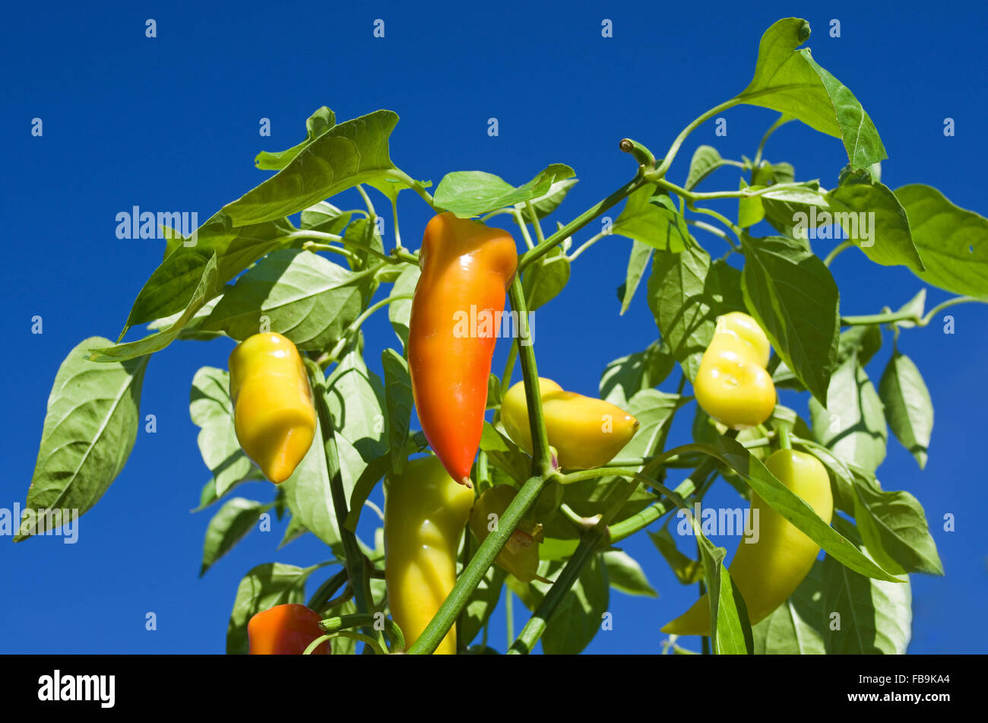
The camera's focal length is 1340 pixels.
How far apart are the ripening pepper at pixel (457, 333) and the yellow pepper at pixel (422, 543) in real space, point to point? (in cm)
9.4 cm

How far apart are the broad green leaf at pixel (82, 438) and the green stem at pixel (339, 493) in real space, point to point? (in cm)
12.2 cm

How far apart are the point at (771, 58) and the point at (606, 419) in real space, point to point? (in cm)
15.9 cm

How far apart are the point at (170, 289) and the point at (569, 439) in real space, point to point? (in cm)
16.3 cm

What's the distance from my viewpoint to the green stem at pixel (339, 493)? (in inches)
20.5 in

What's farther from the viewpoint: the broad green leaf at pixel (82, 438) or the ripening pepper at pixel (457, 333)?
the broad green leaf

